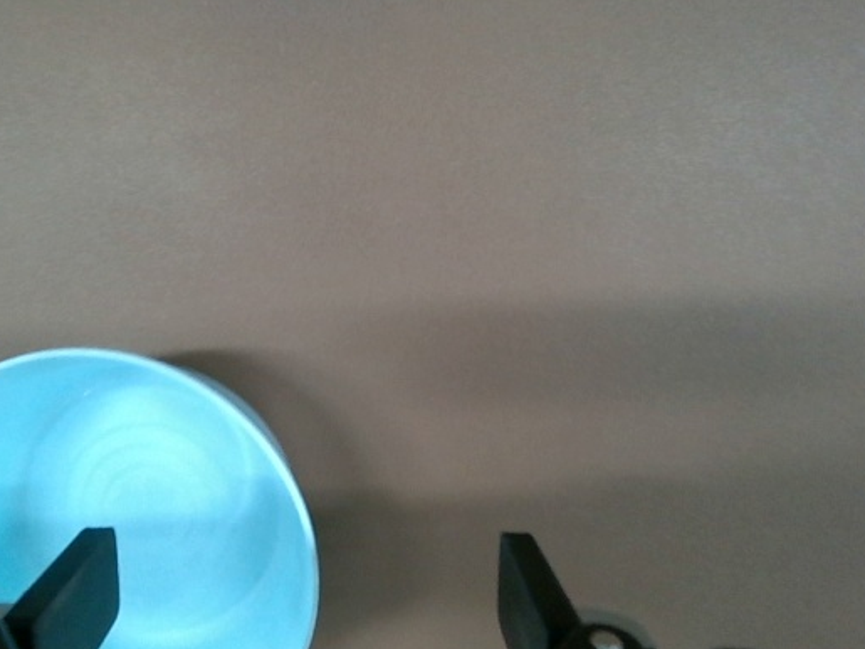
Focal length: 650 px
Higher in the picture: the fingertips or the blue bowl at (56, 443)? The blue bowl at (56, 443)
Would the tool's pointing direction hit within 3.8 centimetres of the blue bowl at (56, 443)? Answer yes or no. No
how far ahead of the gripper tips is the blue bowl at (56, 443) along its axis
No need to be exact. 0.04 metres
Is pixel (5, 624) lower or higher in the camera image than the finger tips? Lower
